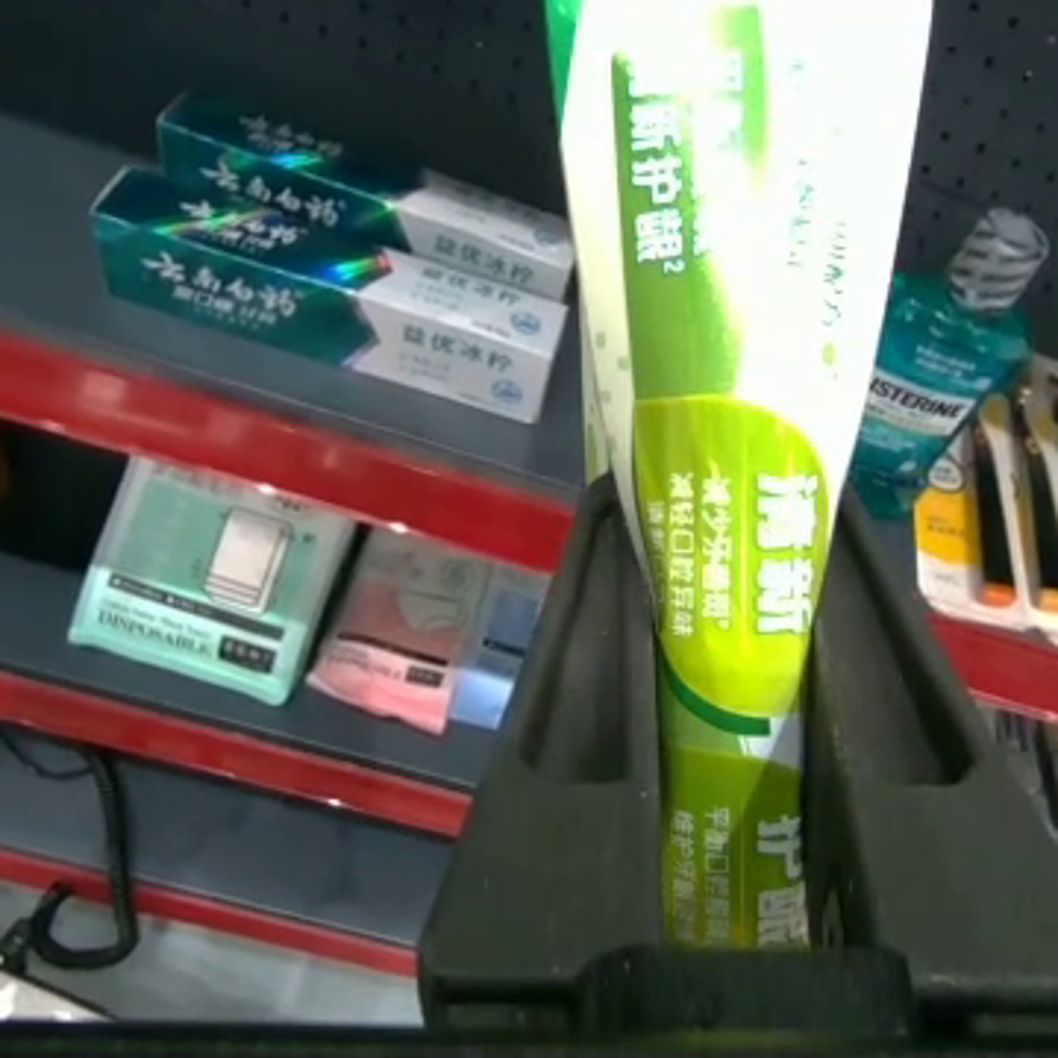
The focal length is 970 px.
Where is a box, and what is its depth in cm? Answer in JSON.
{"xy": [207, 260], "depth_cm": 44.4}
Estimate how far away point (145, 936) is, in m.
1.134
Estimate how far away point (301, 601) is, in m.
0.790
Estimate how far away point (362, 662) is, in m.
0.810
